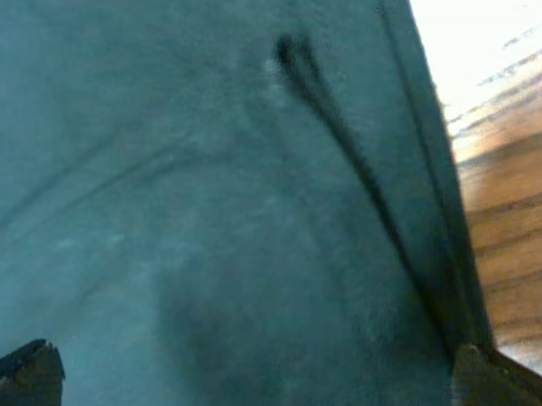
Input: Where along the depth axis is the spot at pixel (x=210, y=133), counting from the camera?
A. 0.12 m
B. 0.05 m
C. 0.03 m
D. 0.08 m
Output: A.
Input: I'd like the distance from the camera to the spot at pixel (x=112, y=272).
A. 0.03 m
B. 0.07 m
C. 0.29 m
D. 0.14 m
Output: D.
Input: Estimate how far from the lens the spot at pixel (x=517, y=142) is.
A. 0.19 m
B. 0.10 m
C. 0.05 m
Output: B.
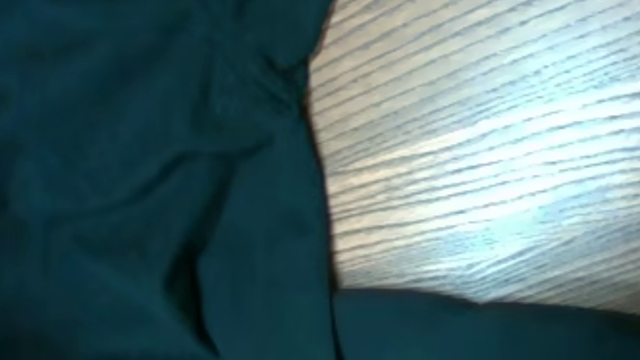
Input: Where along the depth axis is the spot at pixel (x=253, y=285), counting from the camera?
A. 0.06 m
B. 0.21 m
C. 0.38 m
D. 0.11 m
Output: C.
Input: I'd like the distance from the camera to the spot at pixel (x=471, y=297).
A. 1.51 m
B. 3.21 m
C. 0.71 m
D. 0.34 m
Output: D.
Input: Estimate how far from the lens the spot at pixel (x=554, y=76) is.
A. 0.51 m
B. 0.32 m
Output: B.
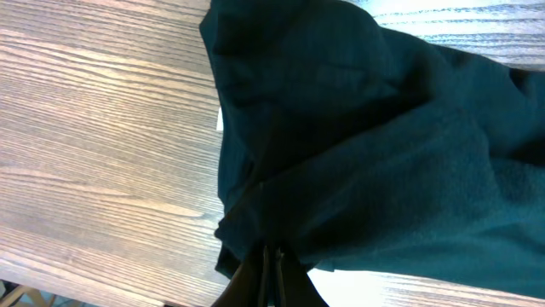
Input: Where along the depth axis is the spot at pixel (x=366, y=76), counting from the camera?
A. 0.21 m
B. 0.11 m
C. 0.03 m
D. 0.06 m
Output: A.
Input: I'd like the distance from the camera to the spot at pixel (x=439, y=151).
A. 0.47 m
B. 0.22 m
Output: B.
Input: Estimate how far from the lens the spot at pixel (x=101, y=180) is.
A. 0.49 m
B. 0.22 m
C. 0.33 m
Output: C.
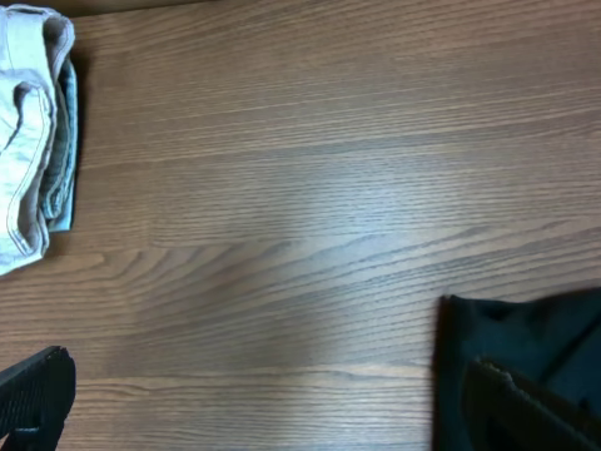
Input: Where along the depth axis is the spot at pixel (x=112, y=264), counting from the camera?
A. 0.20 m
B. 0.39 m
Output: B.
Input: I'd like the distance from the camera to the spot at pixel (x=435, y=426).
A. 0.38 m
B. 0.70 m
Output: A.
Input: Estimate how far from the lens the spot at pixel (x=507, y=343) is.
A. 0.38 m
B. 0.23 m
Output: A.
